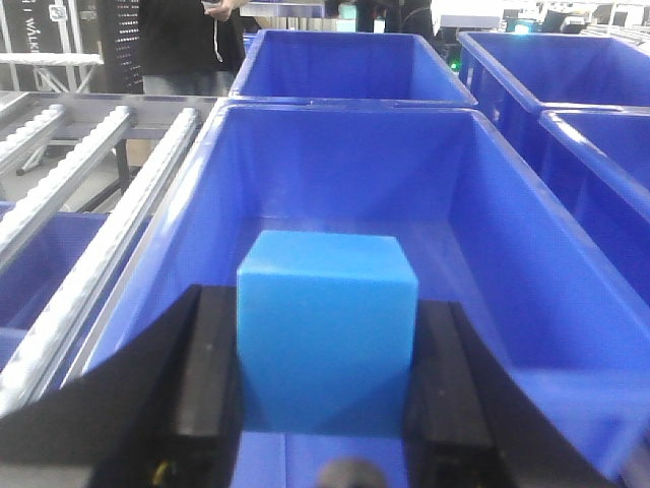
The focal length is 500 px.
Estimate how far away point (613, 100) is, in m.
1.035
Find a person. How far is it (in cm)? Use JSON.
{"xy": [189, 46], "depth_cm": 176.8}
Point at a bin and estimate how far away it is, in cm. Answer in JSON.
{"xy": [345, 172], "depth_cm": 69.1}
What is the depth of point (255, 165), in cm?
68.6
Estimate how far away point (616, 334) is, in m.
0.344
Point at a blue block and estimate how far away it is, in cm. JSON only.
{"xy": [328, 330], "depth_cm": 9.6}
